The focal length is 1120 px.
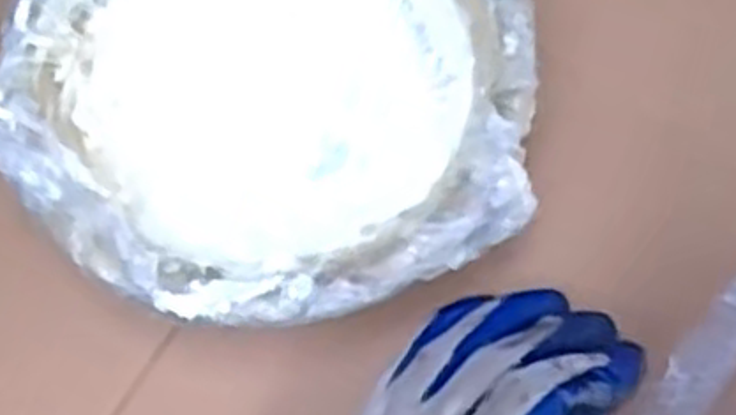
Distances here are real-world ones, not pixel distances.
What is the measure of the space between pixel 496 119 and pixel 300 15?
12.1 cm

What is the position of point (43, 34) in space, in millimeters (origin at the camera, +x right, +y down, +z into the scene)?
(-123, -65, 418)

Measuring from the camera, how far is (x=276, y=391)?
43.8 cm

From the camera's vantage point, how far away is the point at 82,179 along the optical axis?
1.346 ft

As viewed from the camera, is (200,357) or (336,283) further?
(200,357)

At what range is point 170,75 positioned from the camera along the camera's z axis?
0.461m

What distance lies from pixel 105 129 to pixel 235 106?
2.16 inches

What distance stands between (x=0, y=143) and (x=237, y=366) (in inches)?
4.89

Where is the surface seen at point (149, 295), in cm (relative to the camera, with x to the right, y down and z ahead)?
(-7.6, 3.1, 38.8)

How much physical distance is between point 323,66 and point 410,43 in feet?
0.123

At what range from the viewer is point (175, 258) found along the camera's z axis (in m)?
0.403

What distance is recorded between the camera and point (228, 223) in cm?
44.5

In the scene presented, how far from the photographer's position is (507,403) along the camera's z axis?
1.250ft

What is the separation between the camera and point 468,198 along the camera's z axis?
389mm

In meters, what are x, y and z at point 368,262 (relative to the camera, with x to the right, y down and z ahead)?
(0.000, 0.019, 0.388)

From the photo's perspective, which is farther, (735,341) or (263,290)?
(735,341)

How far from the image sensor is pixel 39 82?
0.419 meters

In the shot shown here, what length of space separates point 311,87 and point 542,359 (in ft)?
0.492

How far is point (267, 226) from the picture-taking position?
0.448 metres

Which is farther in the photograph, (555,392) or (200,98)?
(200,98)

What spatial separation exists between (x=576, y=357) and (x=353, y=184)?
11.6 cm
